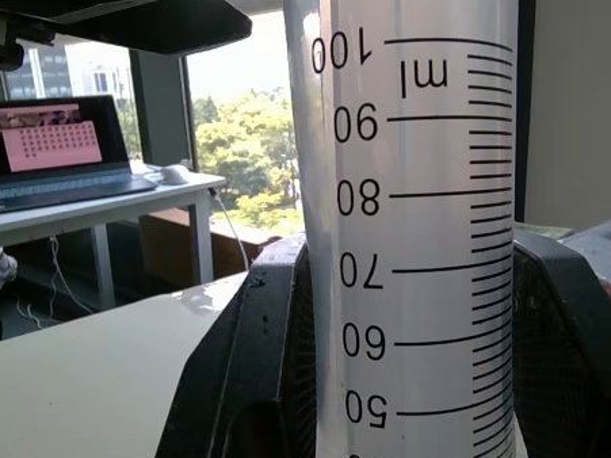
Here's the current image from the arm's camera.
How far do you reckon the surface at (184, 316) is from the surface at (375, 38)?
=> Roughly 18.5 in.
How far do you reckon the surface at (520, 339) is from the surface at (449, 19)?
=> Roughly 1.8 in.
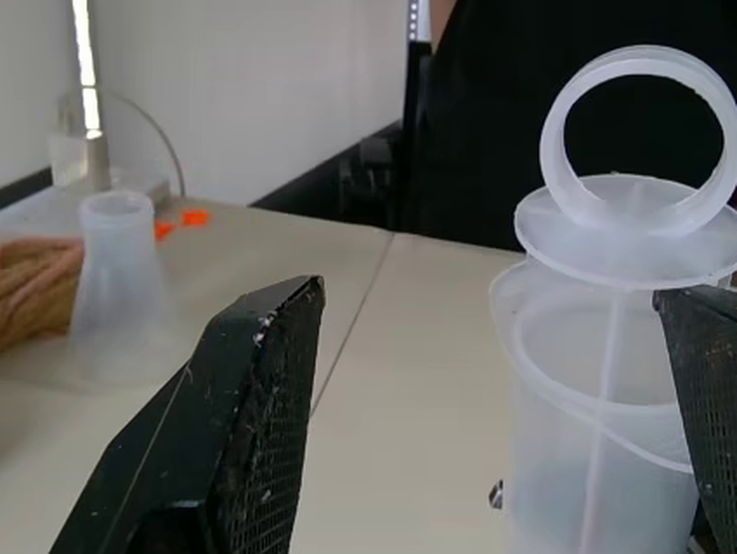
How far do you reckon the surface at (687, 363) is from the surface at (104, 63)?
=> Roughly 44.7 in.
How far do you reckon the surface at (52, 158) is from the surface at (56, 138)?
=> Roughly 0.9 in.
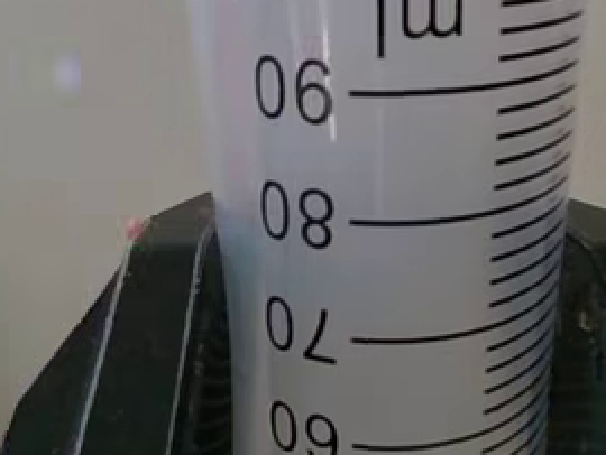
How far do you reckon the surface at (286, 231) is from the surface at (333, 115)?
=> Roughly 0.4 in.
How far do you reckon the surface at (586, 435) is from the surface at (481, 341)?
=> Roughly 0.5 in.
